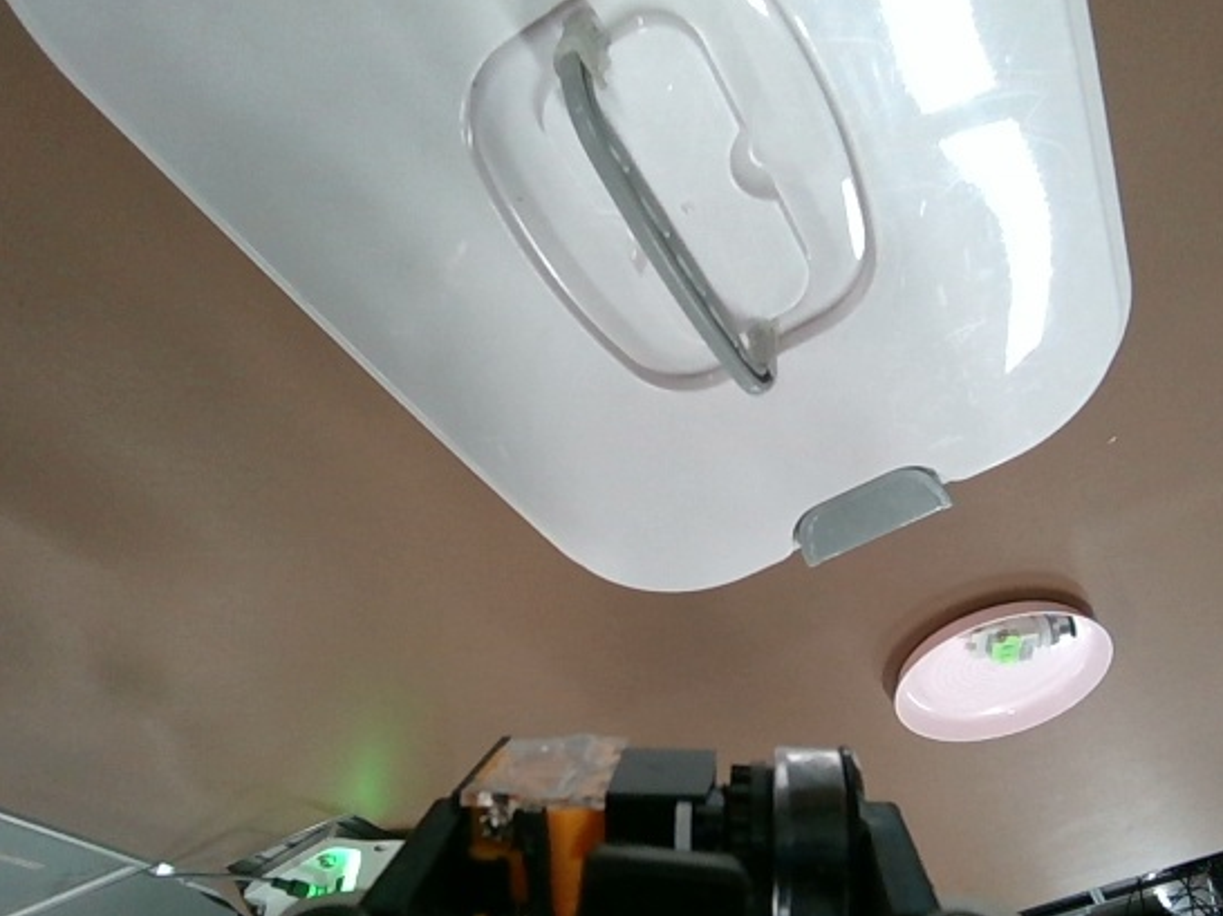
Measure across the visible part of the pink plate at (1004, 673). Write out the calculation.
Physical span ≈ 18.4 cm
Edges: (894, 706), (1110, 634)
Span in pixels = sqrt((1110 - 894)^2 + (706 - 634)^2) = 228 px
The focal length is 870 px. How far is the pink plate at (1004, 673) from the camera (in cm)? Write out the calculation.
Distance = focal length * physical span / span in pixels = 870 * 18.4 / 228 = 70.2 cm
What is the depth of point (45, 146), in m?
0.36
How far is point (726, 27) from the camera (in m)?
0.22
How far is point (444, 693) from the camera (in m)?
0.66
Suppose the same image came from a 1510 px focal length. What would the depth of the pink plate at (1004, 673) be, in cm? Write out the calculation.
Distance = focal length * physical span / span in pixels = 1510 * 18.4 / 228 = 121.9 cm
